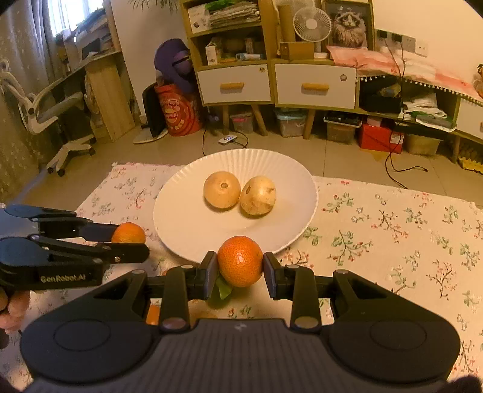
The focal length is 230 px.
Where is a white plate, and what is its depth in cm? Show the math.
Pixel: (192, 229)
Edge pixels: (153, 213), (317, 192)
Size in pixels = √((317 - 153)² + (213 - 192)²) = 165 px
Physical size ≈ 20.8 cm
Distance from the camera = focal length × physical size / size in pixels = 230 × 20.8 / 165 = 29.0 cm
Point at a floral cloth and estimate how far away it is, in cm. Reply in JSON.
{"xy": [416, 243], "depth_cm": 21.6}
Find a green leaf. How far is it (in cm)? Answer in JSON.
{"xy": [225, 288], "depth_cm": 16.0}
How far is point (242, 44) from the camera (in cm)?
92.9
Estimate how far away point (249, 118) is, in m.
1.127
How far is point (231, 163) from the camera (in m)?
0.349
